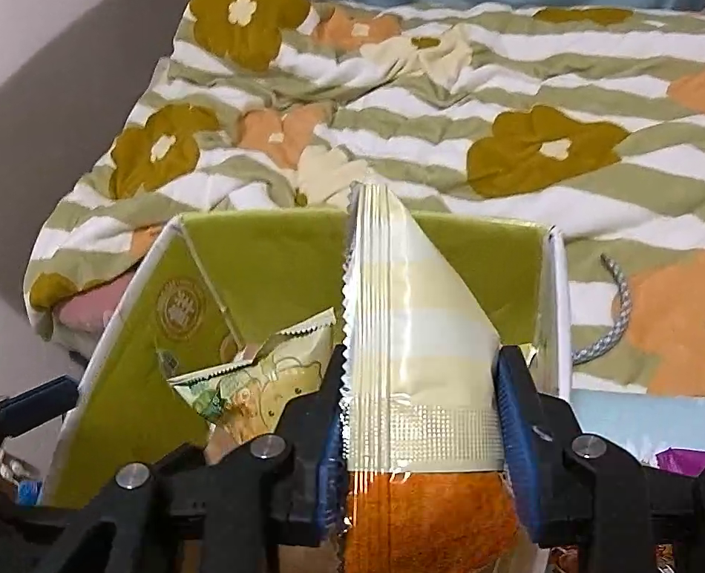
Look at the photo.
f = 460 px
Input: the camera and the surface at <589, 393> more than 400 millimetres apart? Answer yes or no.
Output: no
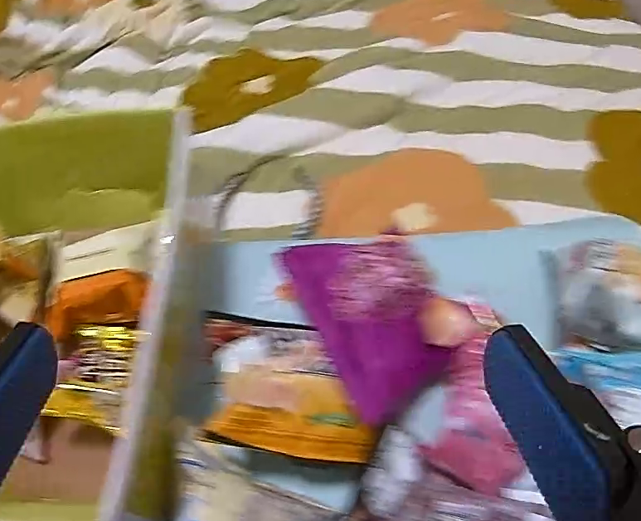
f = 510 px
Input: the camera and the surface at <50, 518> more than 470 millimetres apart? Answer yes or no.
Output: no
